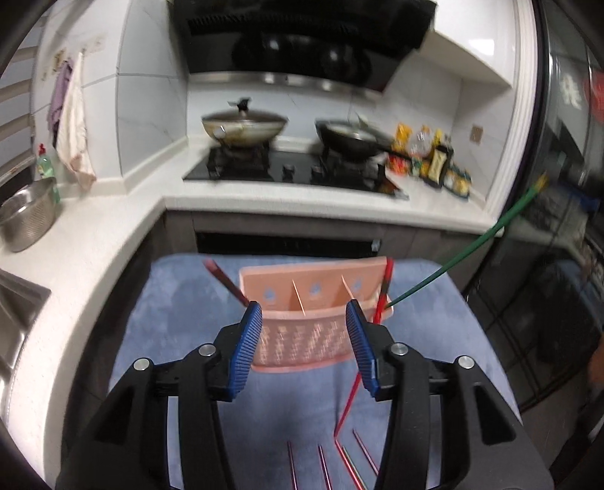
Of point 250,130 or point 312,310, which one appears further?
point 250,130

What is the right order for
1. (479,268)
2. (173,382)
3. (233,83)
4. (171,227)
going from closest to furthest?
1. (173,382)
2. (171,227)
3. (233,83)
4. (479,268)

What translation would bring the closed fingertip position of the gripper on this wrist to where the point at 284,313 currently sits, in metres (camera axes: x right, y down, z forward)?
(-0.017, 0.030, 0.081)

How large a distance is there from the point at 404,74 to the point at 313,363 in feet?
4.24

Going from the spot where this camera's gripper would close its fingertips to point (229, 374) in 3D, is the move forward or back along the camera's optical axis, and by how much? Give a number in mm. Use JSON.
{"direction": "back", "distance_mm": 64}

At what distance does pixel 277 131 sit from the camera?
0.74m

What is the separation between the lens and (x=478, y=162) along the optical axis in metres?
0.89

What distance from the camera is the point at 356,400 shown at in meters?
0.27

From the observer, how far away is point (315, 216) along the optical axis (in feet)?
2.10

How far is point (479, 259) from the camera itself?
88.2 cm

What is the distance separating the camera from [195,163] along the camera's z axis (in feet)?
2.53

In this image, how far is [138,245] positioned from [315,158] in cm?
79.9

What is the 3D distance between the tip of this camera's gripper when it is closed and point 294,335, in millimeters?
124

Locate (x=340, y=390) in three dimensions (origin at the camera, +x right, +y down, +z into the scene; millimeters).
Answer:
(54, 207, 280)

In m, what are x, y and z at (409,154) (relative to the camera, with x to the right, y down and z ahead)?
(0.551, -0.466, 1.044)

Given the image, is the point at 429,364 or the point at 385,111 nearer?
the point at 429,364

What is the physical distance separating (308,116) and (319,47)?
36.3cm

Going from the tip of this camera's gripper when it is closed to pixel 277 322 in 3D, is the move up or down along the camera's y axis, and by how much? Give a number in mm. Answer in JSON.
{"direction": "down", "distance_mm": 41}

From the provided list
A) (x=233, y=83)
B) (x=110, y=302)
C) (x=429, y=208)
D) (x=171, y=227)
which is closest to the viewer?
(x=110, y=302)

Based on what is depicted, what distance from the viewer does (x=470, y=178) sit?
908 mm

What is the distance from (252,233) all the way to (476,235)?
886 mm

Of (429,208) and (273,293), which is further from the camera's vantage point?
(429,208)

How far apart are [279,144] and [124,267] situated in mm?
891

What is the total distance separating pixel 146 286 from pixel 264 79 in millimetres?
930

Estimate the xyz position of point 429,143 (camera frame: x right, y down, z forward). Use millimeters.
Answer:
(666, -534, 1004)

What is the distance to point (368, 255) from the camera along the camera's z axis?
77.5 centimetres

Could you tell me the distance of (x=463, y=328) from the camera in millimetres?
383
